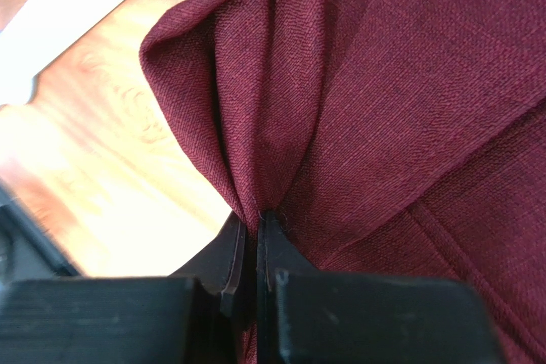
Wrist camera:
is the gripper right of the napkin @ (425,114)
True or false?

false

